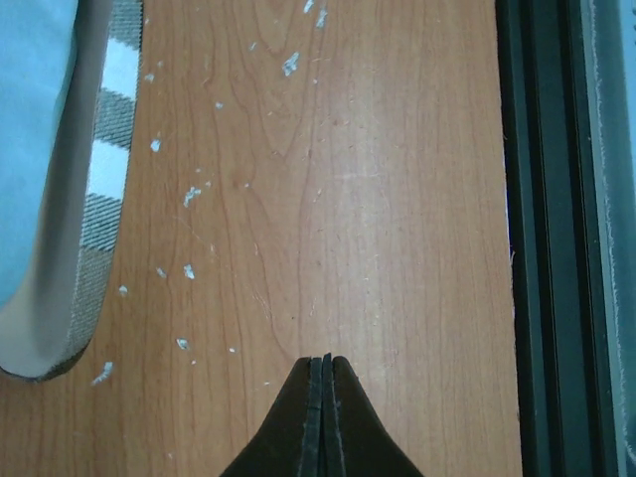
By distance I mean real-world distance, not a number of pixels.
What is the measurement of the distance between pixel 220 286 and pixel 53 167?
0.08 metres

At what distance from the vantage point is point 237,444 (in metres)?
0.17

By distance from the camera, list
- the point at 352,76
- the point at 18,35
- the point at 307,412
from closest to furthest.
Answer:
the point at 307,412 → the point at 18,35 → the point at 352,76

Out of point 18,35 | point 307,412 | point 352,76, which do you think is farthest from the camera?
point 352,76

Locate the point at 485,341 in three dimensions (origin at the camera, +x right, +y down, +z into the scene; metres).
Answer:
(0.091, 0.054, 0.207)

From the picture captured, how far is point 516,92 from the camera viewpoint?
0.22 metres

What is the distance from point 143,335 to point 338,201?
105 mm

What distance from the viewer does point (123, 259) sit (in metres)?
0.16

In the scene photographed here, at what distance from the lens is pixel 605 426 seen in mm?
221

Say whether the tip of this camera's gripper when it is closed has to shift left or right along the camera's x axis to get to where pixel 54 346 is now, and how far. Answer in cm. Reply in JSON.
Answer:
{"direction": "left", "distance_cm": 7.8}

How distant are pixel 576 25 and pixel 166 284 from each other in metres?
0.28

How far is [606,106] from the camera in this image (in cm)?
24.3

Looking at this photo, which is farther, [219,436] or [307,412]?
[219,436]

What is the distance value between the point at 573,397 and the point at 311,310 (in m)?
0.16

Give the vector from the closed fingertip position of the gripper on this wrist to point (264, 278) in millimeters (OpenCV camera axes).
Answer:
(-24, -17, 82)

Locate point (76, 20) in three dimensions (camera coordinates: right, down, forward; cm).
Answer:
(-9.1, -8.4, 14.7)

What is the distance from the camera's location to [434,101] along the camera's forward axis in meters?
0.21

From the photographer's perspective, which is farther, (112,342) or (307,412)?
(112,342)

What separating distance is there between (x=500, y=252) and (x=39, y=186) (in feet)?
0.71

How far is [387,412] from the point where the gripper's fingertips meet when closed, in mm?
110

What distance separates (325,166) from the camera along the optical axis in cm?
18.9

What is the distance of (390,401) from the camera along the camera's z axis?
18.9 cm

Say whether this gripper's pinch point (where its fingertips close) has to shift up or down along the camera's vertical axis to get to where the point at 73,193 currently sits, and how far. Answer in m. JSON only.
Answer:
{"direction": "up", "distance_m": 0.050}

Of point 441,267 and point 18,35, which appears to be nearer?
point 18,35

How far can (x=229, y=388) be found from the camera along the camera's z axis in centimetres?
16.8

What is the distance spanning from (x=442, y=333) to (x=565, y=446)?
0.10m

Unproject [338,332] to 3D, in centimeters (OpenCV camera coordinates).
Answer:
(1.1, 4.4, 18.4)
